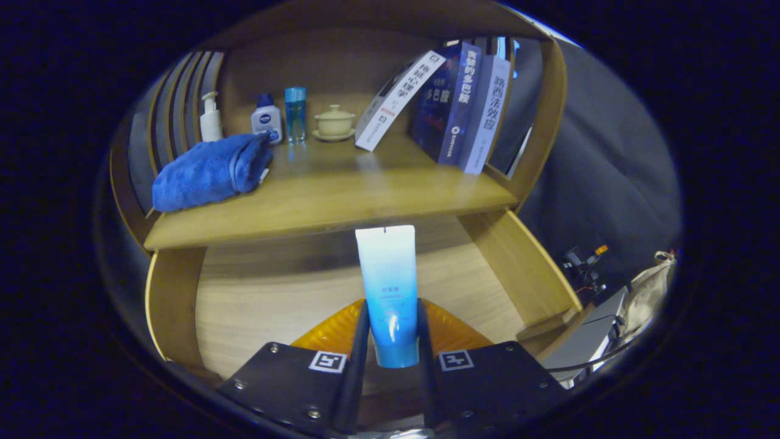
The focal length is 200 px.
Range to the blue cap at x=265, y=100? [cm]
approximately 23.8 cm

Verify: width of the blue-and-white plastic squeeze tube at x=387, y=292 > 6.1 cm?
no

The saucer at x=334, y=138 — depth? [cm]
approximately 32.5 cm

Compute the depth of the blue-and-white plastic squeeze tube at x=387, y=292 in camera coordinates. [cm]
approximately 12.1 cm

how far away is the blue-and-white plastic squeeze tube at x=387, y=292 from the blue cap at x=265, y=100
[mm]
approximately 423 mm

